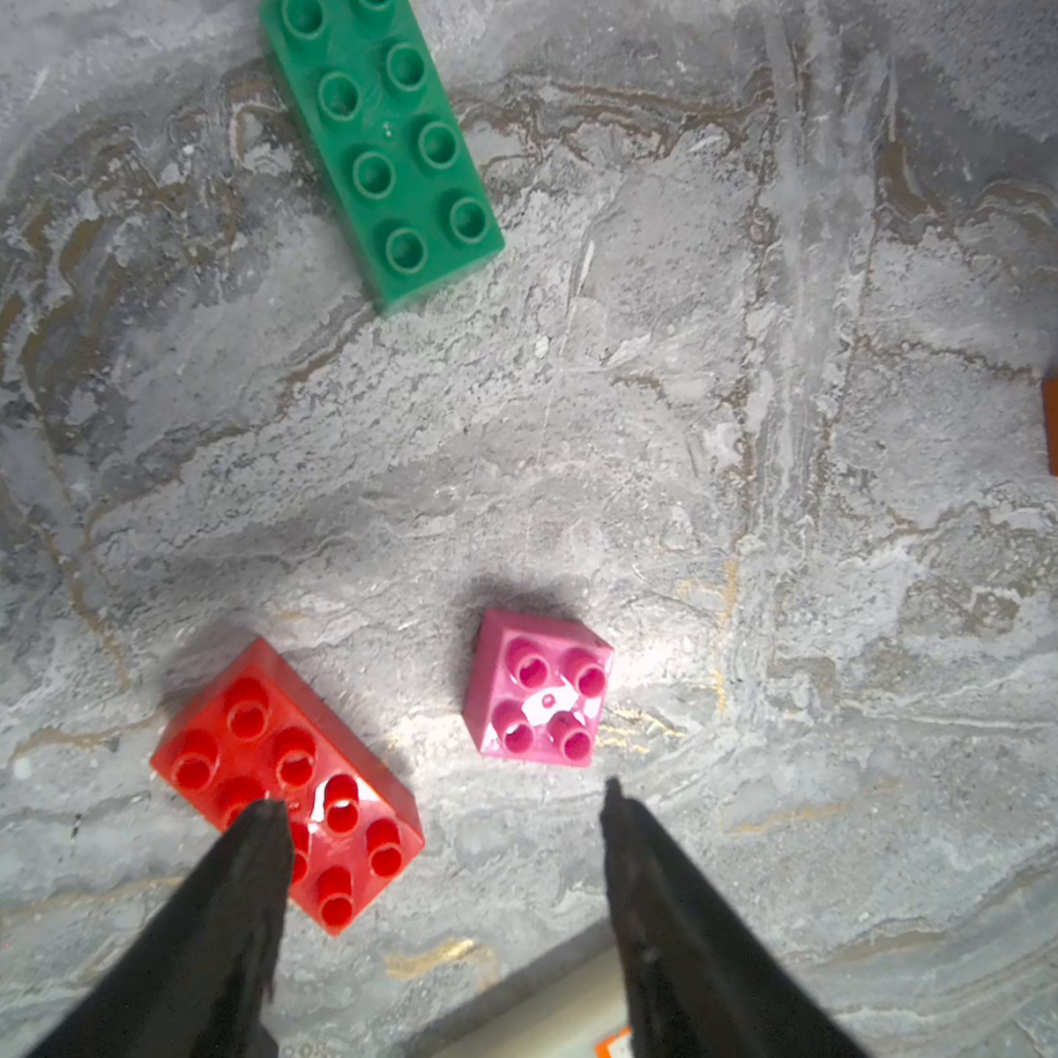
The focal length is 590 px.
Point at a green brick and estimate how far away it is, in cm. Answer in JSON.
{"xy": [352, 60], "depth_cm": 13.1}
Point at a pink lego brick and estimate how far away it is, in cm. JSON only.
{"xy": [540, 670], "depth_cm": 15.1}
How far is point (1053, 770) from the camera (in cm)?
21.6
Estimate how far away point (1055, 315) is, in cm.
19.5
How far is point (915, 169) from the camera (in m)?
0.179
